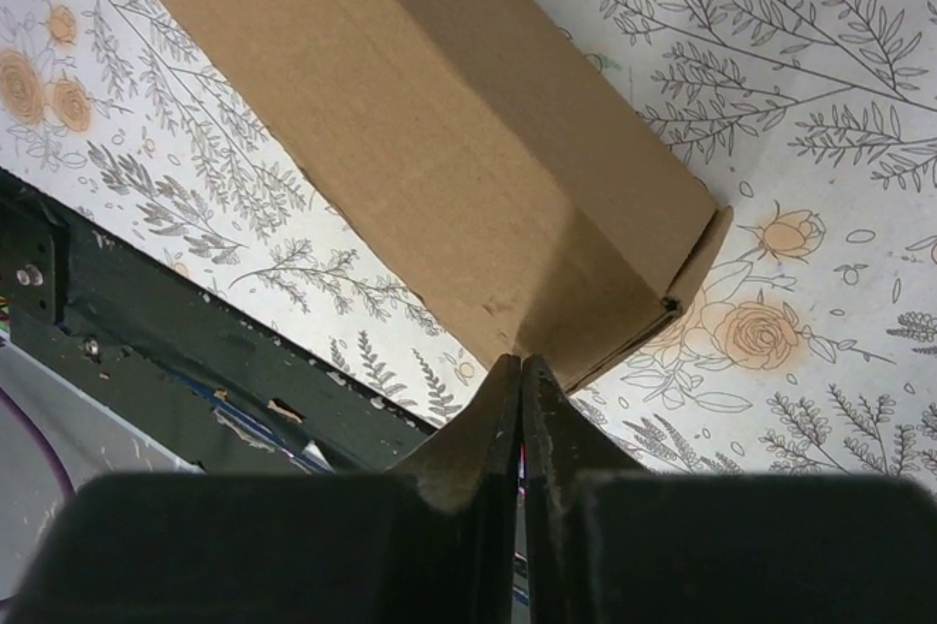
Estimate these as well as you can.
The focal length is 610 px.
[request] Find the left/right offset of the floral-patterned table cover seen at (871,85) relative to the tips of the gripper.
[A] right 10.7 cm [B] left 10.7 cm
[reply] A
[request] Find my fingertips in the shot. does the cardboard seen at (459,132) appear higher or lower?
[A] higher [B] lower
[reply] A
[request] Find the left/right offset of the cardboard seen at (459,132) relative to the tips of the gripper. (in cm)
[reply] left 1.4 cm
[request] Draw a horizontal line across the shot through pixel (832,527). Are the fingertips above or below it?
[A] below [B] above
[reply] B
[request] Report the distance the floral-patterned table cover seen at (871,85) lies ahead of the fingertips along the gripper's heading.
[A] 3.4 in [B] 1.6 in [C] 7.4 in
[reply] A
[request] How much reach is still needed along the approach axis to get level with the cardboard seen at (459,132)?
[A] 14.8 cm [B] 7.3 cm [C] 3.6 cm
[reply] C
